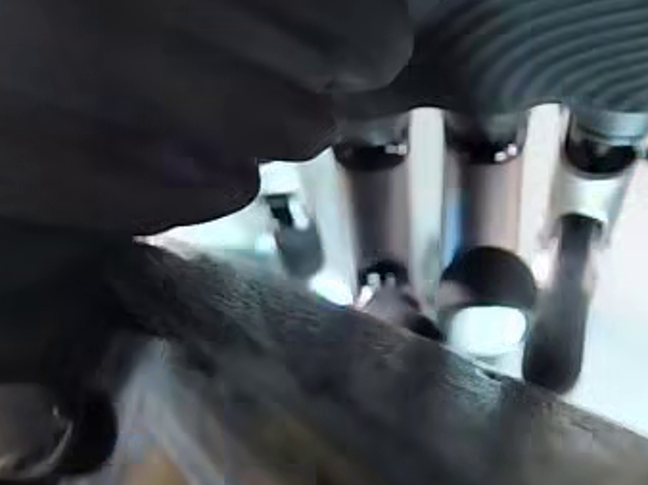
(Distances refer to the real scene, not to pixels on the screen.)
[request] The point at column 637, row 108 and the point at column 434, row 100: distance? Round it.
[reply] 0.03 metres
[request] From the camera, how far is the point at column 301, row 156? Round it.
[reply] 0.07 metres
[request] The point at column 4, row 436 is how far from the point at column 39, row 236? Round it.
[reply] 0.03 metres
